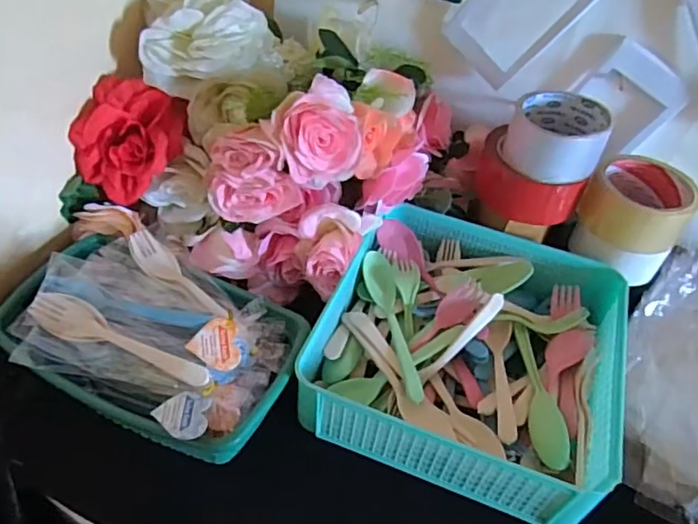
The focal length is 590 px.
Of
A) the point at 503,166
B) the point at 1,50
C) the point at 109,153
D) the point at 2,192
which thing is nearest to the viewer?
the point at 1,50

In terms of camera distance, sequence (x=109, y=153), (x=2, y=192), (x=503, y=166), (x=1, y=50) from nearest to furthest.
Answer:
(x=1, y=50), (x=2, y=192), (x=109, y=153), (x=503, y=166)

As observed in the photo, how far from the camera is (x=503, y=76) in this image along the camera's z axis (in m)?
0.616

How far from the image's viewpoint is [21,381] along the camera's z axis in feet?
1.623

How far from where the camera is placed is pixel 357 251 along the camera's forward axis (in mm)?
549

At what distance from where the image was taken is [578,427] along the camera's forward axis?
1.627ft

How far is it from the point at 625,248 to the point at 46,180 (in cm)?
55.0

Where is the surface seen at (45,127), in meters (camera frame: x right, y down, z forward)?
(-0.258, -0.114, 0.492)

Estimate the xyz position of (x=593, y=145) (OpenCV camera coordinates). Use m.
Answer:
(0.220, -0.105, 0.537)

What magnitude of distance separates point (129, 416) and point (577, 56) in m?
0.543

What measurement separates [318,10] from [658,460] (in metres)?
0.552

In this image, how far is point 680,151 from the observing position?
1.997 feet

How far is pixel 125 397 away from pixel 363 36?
41.5 centimetres

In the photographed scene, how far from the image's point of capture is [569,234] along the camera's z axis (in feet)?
2.103

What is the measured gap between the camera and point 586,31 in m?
0.587

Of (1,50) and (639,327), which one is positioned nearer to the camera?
(1,50)

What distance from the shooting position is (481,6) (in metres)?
0.596

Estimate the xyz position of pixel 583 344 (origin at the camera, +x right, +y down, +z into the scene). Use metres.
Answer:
(0.212, 0.075, 0.537)

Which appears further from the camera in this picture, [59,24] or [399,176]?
[399,176]

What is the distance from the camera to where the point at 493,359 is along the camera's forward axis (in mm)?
525

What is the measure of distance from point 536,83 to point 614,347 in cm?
28.2

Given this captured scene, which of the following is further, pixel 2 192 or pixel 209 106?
pixel 209 106

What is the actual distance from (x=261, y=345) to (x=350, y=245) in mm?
122
